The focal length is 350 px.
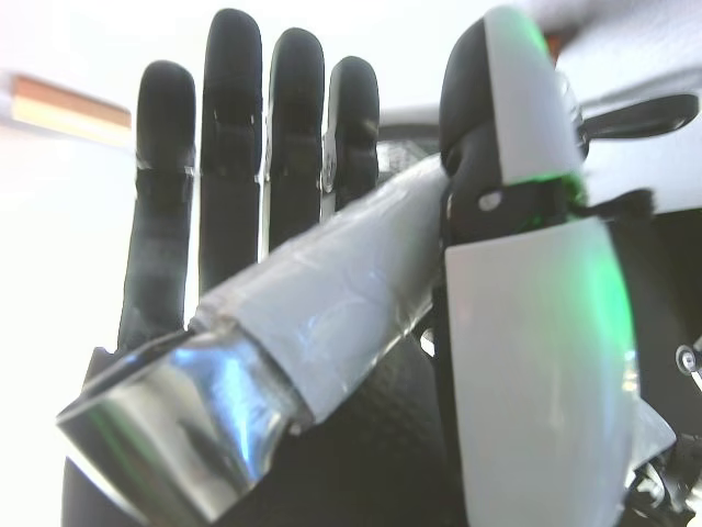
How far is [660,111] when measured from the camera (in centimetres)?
19.2
